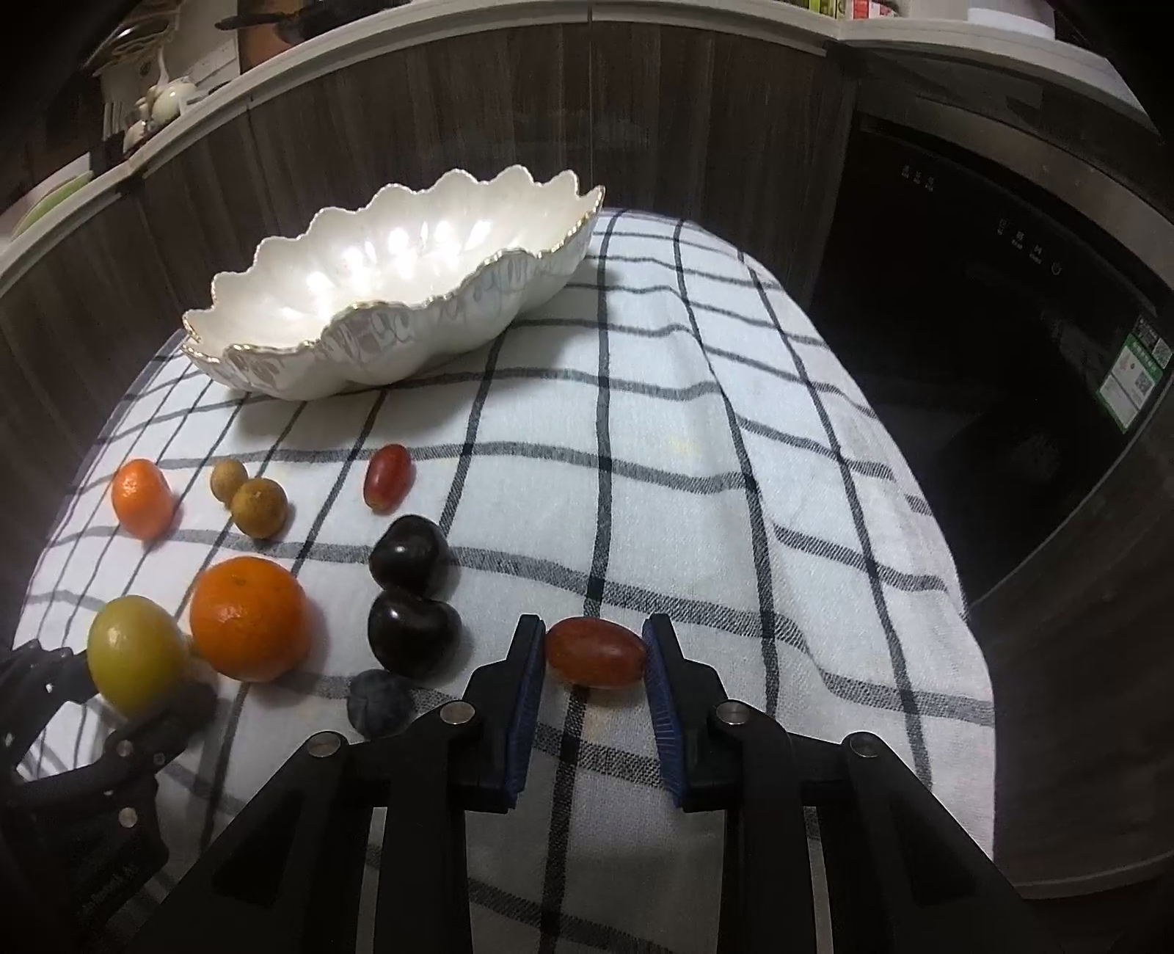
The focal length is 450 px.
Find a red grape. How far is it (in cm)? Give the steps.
Pixel: (596, 652)
Endpoints: (593, 689), (598, 618)
Size in the image = √((598 - 593)² + (689 - 618)²) = 71 px
Actual size ≈ 1.9 cm
Distance from the camera = focal length × actual size / size in the image = 450 × 1.9 / 71 = 12.0 cm
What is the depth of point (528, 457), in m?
0.18
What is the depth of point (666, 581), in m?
0.14
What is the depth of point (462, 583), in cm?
14.9
